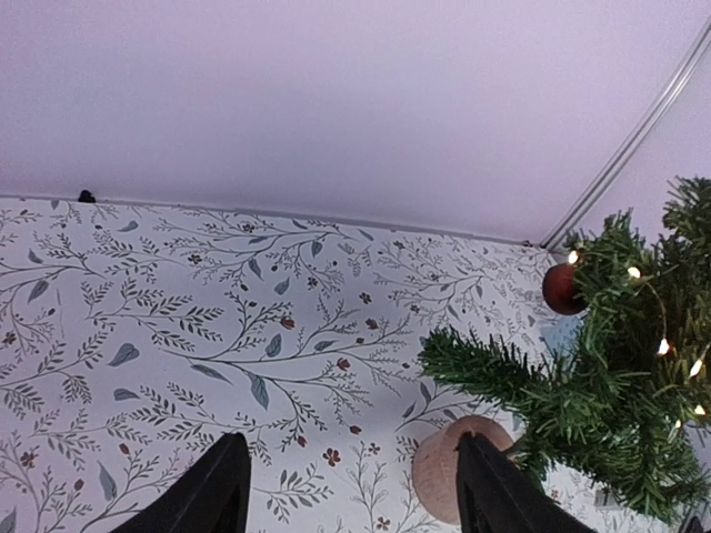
Quick one: depth of the spot at pixel (72, 294) (mm)? Return JSON.
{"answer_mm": 303}
Can you see whether the spot at pixel (261, 33) or the spot at pixel (579, 425) is farther from the camera? Return JSON.
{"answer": "spot at pixel (261, 33)"}
Work out how far the spot at pixel (171, 197) is from the camera's viewpoint. (in mm) Return JSON.
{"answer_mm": 460}
Give an estimate of the distance between the spot at pixel (261, 33) and the spot at pixel (28, 269). (in mm) Return JSON.
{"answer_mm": 350}
I want to know how far the spot at pixel (141, 31) is from the camera. (in mm) Return JSON.
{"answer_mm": 294}
I'd like the distance from the camera to the spot at pixel (28, 269). (in mm) Return JSON.
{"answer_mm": 292}
How far are the spot at pixel (579, 425) and the spot at pixel (171, 197) from each other (mm)? Return JSON.
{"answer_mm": 498}
